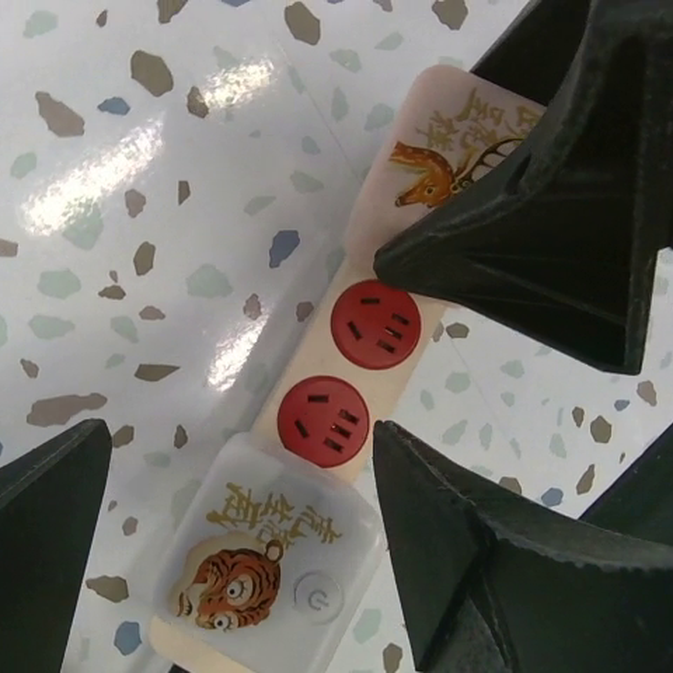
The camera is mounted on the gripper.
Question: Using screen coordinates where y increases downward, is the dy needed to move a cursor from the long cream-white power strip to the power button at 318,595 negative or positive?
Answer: positive

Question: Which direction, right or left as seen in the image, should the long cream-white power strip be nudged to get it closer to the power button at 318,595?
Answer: left

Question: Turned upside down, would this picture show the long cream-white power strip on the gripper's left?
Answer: yes

